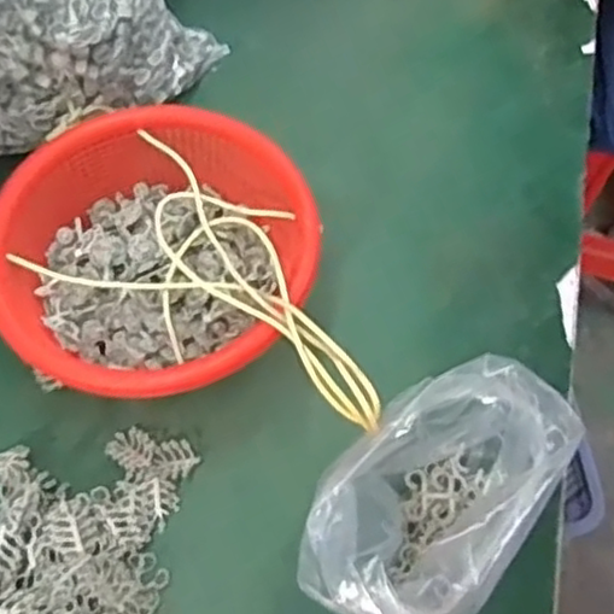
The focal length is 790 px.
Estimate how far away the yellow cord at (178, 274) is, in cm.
51.8
